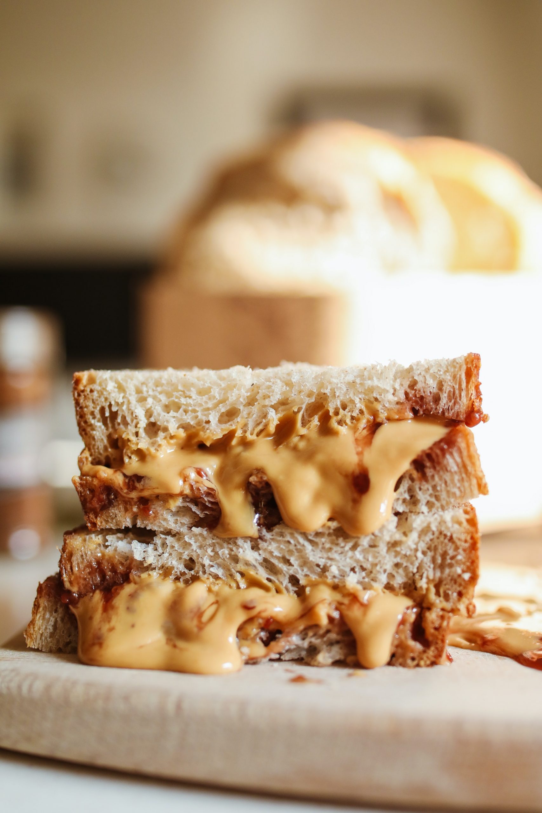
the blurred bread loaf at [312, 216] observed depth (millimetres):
595
